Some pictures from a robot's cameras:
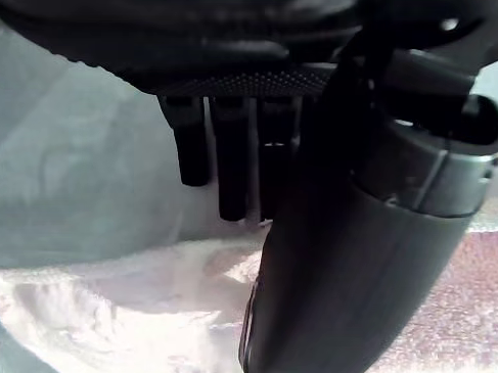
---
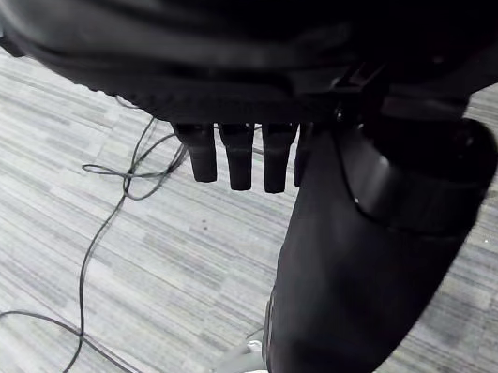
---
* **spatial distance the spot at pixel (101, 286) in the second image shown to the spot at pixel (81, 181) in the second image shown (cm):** 30.3
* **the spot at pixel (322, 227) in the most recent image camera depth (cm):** 8.3
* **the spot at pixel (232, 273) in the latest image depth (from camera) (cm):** 64.8
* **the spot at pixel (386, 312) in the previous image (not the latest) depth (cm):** 6.1
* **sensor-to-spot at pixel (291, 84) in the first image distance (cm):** 6.9
